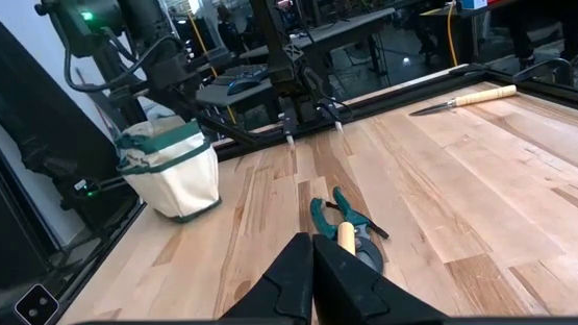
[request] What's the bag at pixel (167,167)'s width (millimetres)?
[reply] 139 millimetres.
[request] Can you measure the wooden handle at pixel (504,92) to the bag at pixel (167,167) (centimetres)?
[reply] 57.3 centimetres.
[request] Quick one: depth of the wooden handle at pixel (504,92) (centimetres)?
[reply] 57.4 centimetres.
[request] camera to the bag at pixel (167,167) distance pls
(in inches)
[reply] 19.3 inches.
